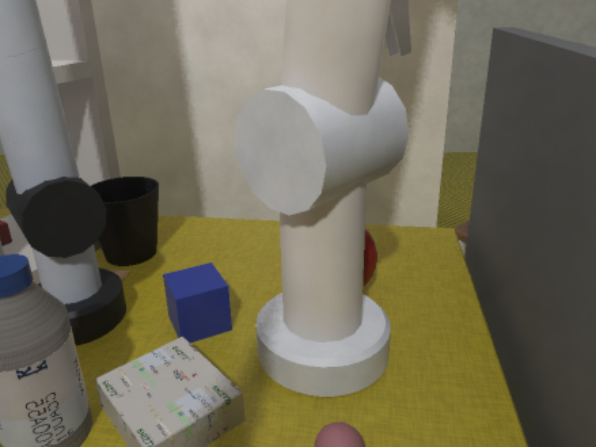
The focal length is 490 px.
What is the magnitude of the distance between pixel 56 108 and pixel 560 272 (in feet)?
1.255

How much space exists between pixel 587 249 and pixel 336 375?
7.10 inches

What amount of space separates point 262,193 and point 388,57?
518mm

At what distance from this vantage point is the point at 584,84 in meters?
0.308

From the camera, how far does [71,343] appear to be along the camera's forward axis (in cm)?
31.6

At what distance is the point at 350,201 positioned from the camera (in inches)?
13.20

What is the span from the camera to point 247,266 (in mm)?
550

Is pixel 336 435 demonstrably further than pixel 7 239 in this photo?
No

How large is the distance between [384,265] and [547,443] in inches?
9.15

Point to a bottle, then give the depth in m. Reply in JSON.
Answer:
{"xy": [26, 366], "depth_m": 0.286}

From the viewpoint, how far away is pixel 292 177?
31.0cm

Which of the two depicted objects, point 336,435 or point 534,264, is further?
point 534,264

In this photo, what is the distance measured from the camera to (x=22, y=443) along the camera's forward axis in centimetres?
30.6

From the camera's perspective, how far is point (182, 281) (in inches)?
17.07

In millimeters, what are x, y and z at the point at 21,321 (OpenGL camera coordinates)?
(-164, -58, -283)

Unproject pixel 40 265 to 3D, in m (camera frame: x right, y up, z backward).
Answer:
(-0.222, -0.036, -0.412)

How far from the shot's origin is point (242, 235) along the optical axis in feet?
2.037
